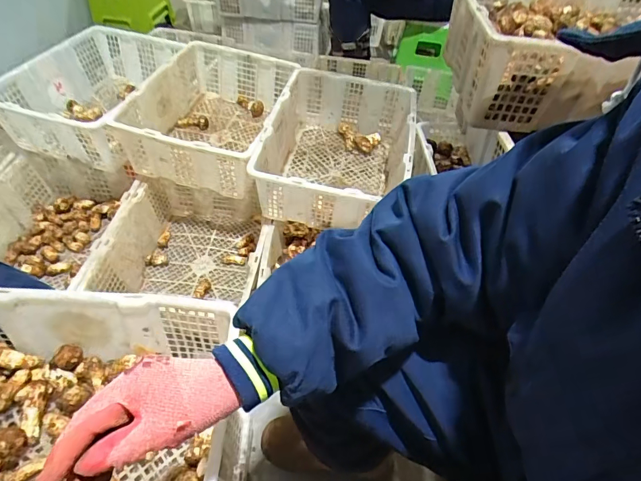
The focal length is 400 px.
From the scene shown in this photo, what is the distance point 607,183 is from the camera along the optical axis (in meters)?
0.216

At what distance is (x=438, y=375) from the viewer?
0.404m

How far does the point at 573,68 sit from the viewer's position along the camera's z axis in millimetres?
608

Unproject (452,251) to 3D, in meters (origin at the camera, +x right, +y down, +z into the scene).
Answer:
(0.109, 0.009, 0.329)

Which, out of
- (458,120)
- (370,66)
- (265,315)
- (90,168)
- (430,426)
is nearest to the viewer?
(265,315)

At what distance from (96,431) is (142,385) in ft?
0.139

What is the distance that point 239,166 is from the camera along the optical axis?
910 millimetres

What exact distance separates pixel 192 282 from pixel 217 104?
0.613 metres

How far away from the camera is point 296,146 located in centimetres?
114.1

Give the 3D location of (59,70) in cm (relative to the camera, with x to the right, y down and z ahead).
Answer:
(-77.1, -50.2, 118.4)

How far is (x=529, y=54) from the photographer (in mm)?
597

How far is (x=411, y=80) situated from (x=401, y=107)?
1.457ft

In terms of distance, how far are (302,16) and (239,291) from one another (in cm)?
123.3

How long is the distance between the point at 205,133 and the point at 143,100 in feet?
0.614

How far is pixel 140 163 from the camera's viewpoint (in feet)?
3.343

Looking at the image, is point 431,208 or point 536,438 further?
point 431,208

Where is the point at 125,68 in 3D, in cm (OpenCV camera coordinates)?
(-64.6, -57.0, 132.5)

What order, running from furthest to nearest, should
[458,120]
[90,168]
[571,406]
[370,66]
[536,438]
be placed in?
[370,66] > [90,168] > [458,120] > [536,438] > [571,406]

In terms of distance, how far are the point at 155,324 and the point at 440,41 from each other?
145.1 centimetres

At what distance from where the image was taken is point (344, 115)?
46.98 inches

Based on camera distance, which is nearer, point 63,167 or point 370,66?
point 63,167

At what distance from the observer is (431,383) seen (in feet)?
1.332

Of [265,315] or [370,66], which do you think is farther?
[370,66]
